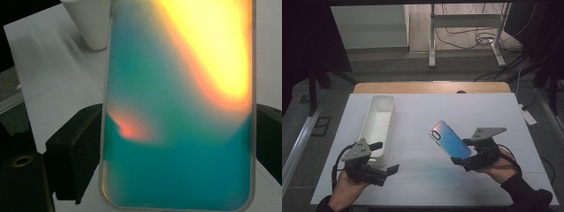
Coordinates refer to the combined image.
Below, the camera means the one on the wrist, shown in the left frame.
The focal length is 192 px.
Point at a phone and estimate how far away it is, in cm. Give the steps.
Pixel: (180, 109)
Endpoints: (103, 103), (252, 105)
Size in the image = sqrt((252 - 103)^2 + (105 - 103)^2) = 149 px
Physical size: about 6.4 cm
Distance from the camera = focal length * physical size / size in the image = 192 * 6.4 / 149 = 8.2 cm
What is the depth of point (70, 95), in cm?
28.8
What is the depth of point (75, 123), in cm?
7.3
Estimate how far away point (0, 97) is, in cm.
135.8
